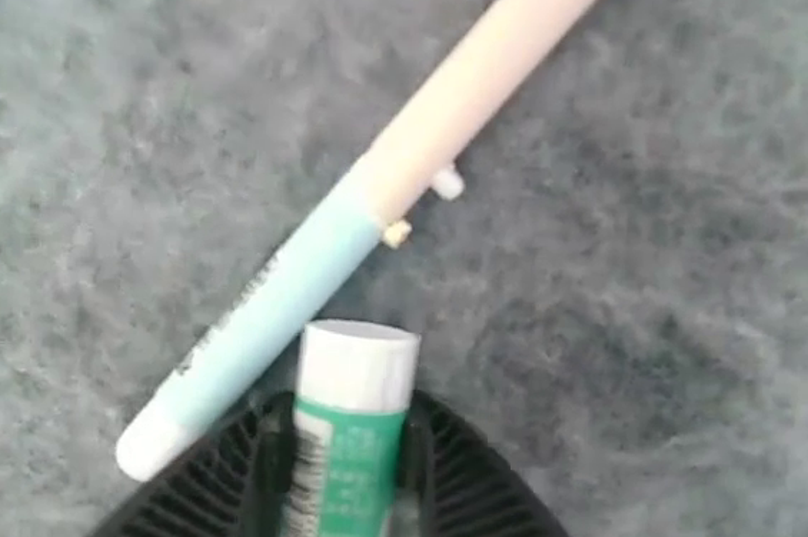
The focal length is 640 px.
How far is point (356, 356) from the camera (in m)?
0.107
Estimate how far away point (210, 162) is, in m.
0.122
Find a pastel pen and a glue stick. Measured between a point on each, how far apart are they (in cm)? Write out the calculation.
Pastel pen: at (409, 160), depth ≈ 11.1 cm
Glue stick: at (355, 380), depth ≈ 10.8 cm
Difference in the image plane ≈ 3.9 cm
Depth difference = 11.1 - 10.8 = 0.3 cm
Distance = √(difference in the image plane² + depth difference²) = √(3.9² + 0.3²) = 3.9 cm
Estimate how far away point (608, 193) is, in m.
0.121
